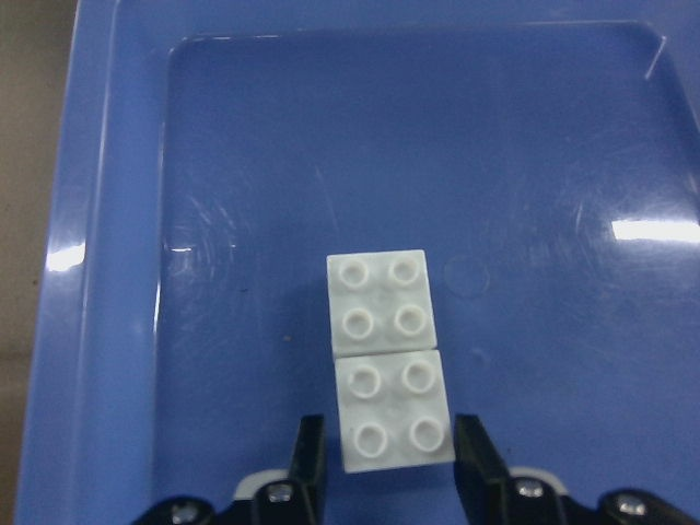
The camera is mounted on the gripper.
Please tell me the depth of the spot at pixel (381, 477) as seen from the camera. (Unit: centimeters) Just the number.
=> 16.1
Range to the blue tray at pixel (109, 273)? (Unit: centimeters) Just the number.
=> 16.1
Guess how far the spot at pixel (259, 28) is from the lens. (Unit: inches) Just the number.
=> 8.5
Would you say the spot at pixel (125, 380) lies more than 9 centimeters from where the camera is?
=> Yes.
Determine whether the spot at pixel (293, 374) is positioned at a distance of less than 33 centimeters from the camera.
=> Yes.
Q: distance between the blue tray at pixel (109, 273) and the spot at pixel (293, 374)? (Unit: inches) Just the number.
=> 2.6
